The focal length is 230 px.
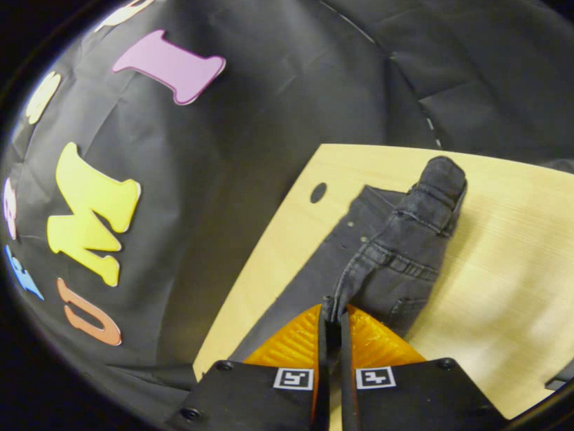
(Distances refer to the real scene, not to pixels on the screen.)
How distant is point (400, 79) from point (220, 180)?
684mm

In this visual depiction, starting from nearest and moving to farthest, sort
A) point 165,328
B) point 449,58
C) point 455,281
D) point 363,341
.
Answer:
point 363,341 → point 455,281 → point 449,58 → point 165,328

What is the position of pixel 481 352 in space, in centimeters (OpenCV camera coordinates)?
(17.4, 15.4, 11.2)

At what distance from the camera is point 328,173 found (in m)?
0.52

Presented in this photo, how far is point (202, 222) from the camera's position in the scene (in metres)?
0.56

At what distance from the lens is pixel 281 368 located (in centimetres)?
6.5

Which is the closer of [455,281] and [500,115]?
[455,281]

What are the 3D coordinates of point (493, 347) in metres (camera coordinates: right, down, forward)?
(0.182, 0.147, 0.105)

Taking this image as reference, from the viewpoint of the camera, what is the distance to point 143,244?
1.656 feet

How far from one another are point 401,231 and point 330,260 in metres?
0.23

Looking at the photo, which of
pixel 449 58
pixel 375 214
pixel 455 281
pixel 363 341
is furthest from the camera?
pixel 449 58

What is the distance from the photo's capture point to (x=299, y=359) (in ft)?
0.25

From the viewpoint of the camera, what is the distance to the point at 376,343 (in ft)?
0.27

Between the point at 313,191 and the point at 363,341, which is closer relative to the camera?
the point at 363,341

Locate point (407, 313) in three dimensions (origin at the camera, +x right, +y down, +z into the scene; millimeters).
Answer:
(82, 80, 128)

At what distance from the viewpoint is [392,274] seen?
0.452ft

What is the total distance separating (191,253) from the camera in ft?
1.87

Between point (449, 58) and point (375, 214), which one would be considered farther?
point (449, 58)

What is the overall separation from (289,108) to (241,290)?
1.962ft

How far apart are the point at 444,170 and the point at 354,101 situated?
553mm

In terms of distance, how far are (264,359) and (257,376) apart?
18 millimetres

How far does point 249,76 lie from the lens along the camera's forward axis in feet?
1.62

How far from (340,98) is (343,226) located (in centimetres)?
45.4
